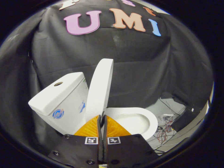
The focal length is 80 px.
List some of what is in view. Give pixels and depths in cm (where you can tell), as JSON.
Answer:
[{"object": "pale floor", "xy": [162, 109], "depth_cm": 88.2}, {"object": "white ceramic toilet", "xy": [83, 105], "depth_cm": 40.2}, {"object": "white plastic toilet lid", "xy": [100, 88], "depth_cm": 13.2}, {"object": "white boxy cistern", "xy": [59, 97], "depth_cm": 21.5}, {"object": "white oval seat ring", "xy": [137, 119]}, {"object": "black cloth wall", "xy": [135, 70], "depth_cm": 75.1}]

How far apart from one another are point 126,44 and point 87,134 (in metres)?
0.73

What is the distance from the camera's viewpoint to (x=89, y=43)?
0.52 m

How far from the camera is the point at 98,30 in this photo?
469 mm

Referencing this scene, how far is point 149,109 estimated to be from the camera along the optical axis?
92.2 centimetres

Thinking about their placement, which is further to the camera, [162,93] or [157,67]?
[162,93]

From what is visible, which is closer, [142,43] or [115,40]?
[115,40]

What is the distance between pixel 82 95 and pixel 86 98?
0.05 meters

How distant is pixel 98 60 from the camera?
60.4 cm

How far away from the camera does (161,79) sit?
0.93 m

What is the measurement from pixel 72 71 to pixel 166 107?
134.1 cm

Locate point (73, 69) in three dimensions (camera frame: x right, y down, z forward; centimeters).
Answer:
(-31.8, -14.0, 57.5)

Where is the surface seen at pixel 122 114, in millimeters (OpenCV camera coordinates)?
(70, 223, 455)

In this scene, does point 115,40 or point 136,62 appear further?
point 136,62

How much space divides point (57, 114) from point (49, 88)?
14.9 centimetres

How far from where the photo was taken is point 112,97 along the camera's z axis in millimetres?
812

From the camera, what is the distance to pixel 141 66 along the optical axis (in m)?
0.76

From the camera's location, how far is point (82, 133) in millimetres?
71
